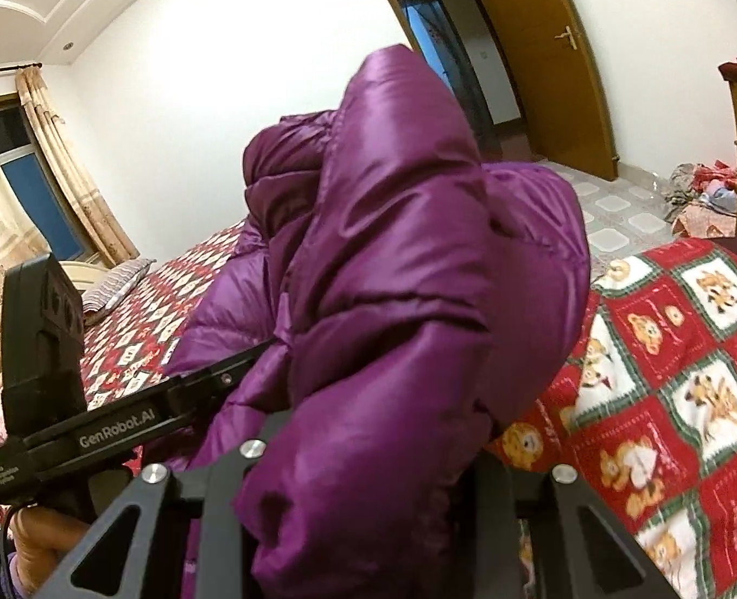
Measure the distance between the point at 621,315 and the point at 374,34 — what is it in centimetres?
216.0

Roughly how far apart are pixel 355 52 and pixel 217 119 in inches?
37.47

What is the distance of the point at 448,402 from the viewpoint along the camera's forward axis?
5.7 centimetres

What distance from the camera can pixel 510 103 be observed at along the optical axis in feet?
8.79

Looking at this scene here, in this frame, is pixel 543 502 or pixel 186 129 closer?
pixel 543 502

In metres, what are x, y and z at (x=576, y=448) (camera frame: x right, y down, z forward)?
(0.127, 0.089, 0.161)

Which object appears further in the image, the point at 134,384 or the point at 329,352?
the point at 134,384

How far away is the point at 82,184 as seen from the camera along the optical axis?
1405mm

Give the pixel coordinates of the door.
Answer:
(544, 42)

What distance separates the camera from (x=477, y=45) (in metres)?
2.38

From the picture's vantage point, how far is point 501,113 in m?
2.73

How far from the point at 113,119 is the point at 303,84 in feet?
4.54

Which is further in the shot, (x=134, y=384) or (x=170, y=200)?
(x=170, y=200)

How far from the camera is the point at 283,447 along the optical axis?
59mm

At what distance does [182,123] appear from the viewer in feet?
5.64

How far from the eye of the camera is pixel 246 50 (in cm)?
155.6

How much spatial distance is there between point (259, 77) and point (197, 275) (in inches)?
59.32

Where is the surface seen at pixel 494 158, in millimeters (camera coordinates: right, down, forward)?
(1069, -1195, 2530)
